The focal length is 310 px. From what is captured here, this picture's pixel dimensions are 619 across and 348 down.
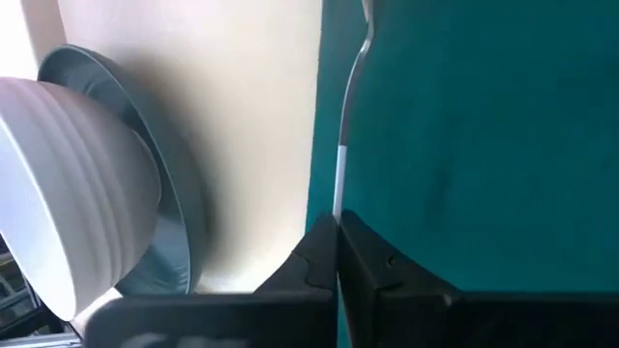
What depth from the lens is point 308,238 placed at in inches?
3.16

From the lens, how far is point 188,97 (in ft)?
0.617

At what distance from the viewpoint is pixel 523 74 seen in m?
0.084

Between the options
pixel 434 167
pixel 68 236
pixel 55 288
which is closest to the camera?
pixel 434 167

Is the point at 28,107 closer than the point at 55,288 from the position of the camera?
Yes

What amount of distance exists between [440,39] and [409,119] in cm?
2.7

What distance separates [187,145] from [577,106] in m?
0.188

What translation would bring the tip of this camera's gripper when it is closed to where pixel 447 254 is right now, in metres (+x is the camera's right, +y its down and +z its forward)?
(0.040, 0.011, 0.005)

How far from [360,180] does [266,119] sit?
0.058m

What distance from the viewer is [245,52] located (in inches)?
5.97

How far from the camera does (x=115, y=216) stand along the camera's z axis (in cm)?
16.8

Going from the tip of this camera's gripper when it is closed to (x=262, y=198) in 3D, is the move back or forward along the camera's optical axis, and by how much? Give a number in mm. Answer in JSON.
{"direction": "forward", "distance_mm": 64}

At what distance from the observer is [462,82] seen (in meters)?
0.093

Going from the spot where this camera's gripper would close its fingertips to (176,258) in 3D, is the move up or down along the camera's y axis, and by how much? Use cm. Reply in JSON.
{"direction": "down", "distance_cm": 4.5}

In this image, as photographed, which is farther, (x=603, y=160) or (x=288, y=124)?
(x=288, y=124)

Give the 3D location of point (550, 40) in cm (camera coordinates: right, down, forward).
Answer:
(6.1, -3.4, 7.8)

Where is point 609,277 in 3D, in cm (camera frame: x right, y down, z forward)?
(8.2, 2.8, 8.5)

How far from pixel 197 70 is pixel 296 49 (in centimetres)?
7.2

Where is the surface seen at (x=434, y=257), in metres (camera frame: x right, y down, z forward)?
(0.048, 0.032, 0.118)

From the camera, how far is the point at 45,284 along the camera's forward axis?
0.203 metres

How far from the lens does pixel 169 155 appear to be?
16.8cm

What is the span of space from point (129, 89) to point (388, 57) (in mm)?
142

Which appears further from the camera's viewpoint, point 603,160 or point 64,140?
point 64,140

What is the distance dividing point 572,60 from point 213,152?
16.6cm

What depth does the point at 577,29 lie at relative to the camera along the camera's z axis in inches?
2.92

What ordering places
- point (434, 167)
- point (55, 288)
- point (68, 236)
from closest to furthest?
point (434, 167) < point (68, 236) < point (55, 288)

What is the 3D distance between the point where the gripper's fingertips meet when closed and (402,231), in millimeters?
30
